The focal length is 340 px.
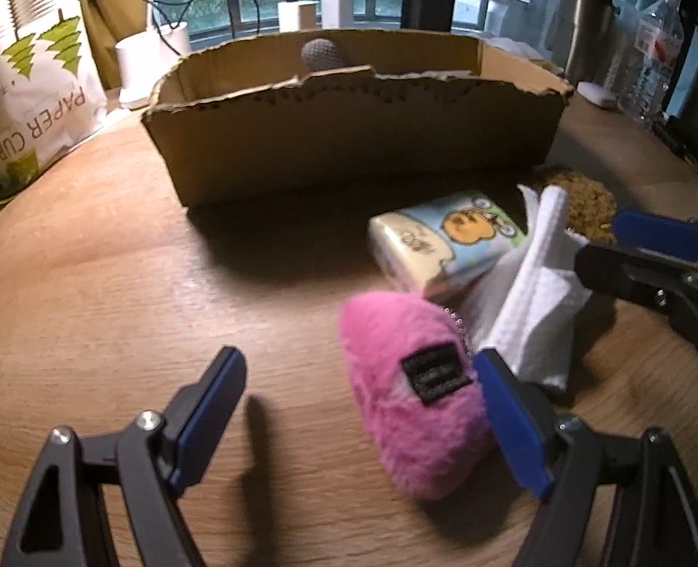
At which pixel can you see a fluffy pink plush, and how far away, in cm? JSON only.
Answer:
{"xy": [409, 405], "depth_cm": 9.2}

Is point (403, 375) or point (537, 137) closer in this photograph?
point (403, 375)

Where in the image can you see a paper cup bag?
[25,65]

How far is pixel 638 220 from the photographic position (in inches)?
4.71

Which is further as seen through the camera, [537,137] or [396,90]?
[537,137]

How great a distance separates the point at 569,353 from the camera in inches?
4.97

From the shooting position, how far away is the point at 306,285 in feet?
0.507

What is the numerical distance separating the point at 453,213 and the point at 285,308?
0.087 metres

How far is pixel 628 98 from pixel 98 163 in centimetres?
64.9

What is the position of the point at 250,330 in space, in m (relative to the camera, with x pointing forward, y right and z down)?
(0.140, -0.042, 0.020)

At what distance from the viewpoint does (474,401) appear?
0.316 feet

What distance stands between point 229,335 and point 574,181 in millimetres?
202

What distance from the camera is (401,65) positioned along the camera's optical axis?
244 millimetres

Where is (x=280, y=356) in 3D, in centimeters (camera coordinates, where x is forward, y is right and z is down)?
(13.4, -2.8, 2.9)

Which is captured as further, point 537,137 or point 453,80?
point 537,137

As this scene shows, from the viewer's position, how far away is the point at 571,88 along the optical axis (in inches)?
6.40

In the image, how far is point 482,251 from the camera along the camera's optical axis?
13.6 cm

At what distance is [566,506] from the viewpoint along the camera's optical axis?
0.046m

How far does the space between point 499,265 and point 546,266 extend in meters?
0.021
